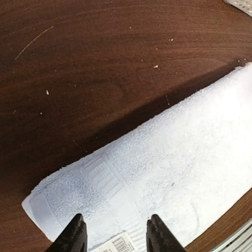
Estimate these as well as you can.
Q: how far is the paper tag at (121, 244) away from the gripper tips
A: 0.103m
